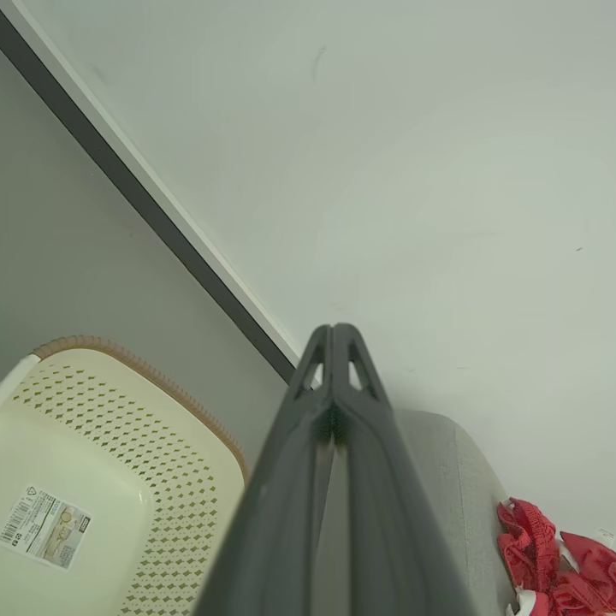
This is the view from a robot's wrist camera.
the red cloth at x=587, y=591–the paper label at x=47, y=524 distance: 26.3 in.
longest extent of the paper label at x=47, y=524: 3.1 in.
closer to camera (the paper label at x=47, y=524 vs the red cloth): The paper label.
